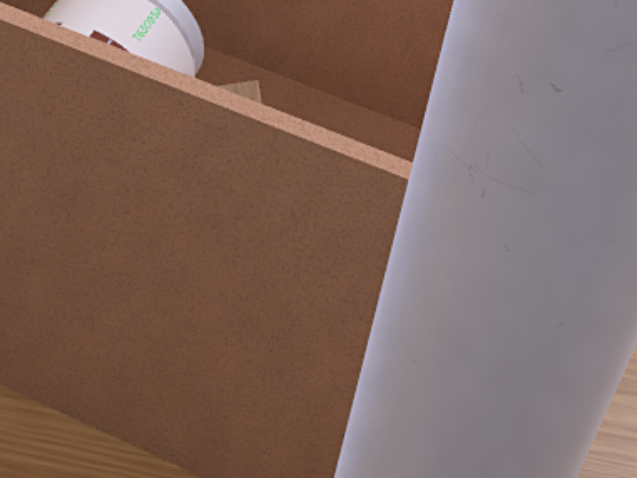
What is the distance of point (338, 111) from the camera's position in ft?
3.046

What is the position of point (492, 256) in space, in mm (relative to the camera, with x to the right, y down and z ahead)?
(30, 3, 272)

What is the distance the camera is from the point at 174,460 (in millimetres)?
729

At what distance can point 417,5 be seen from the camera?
0.876 m

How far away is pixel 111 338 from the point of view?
2.263 feet

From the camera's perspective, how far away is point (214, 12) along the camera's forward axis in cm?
93.1

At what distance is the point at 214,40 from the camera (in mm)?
945

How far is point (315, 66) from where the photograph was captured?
92.9 cm

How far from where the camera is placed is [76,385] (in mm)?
721

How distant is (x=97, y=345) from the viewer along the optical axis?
0.696 meters
